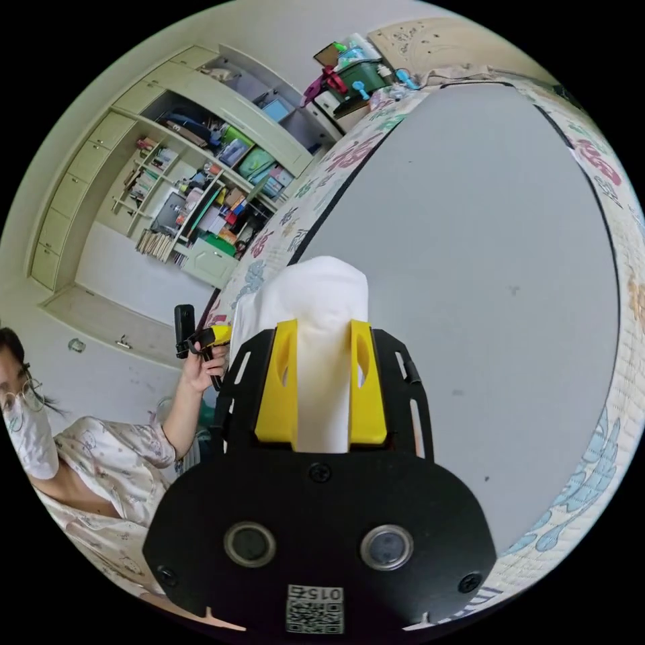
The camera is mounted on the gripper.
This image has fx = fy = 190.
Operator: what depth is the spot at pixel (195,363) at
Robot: 14 inches
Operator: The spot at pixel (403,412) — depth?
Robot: 3 inches
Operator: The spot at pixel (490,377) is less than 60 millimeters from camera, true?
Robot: No
